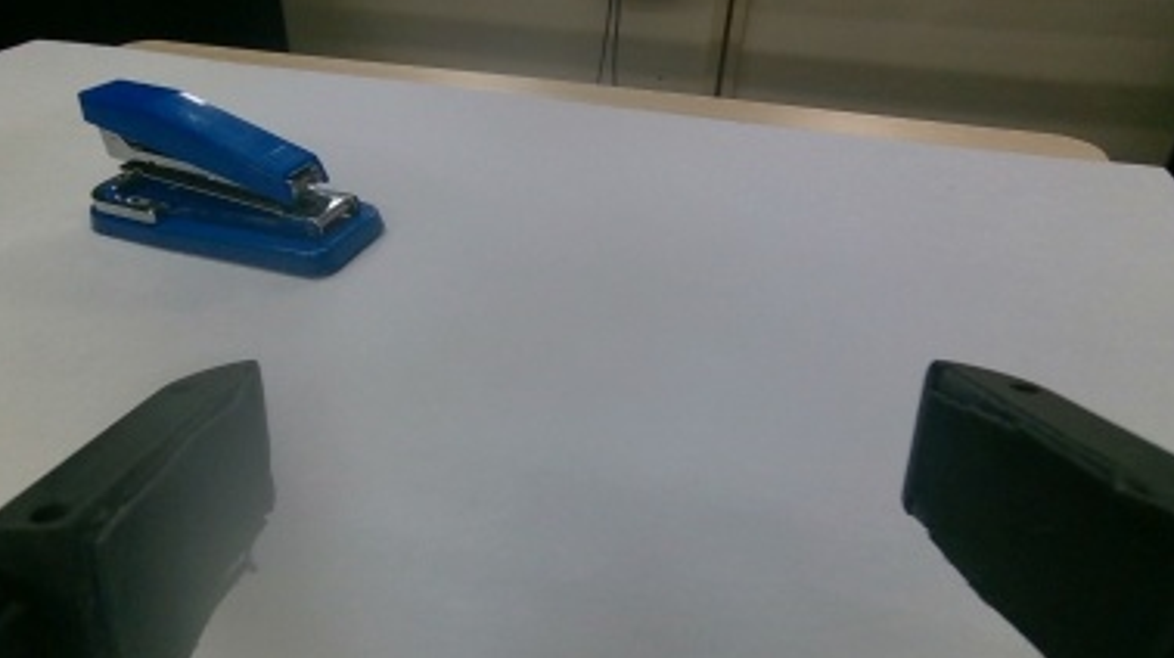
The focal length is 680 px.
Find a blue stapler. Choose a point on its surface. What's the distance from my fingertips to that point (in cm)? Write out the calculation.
Where the fingertips would meet: at (577, 380), depth ≈ 11.2 cm
Blue stapler: at (215, 193), depth ≈ 28.1 cm
Ahead = object depth − fingertip depth = 28.1 − 11.2 = 16.9 cm
Right of the fingertips ≈ -13.7 cm
Down from the fingertips ≈ -6.8 cm
Distance = √(ahead² + right² + down²) = √(16.9² + (-13.7)² + (-6.8)²) = 22.8 cm
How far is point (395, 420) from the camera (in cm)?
20.7
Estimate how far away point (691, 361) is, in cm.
22.3
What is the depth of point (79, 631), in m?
0.057
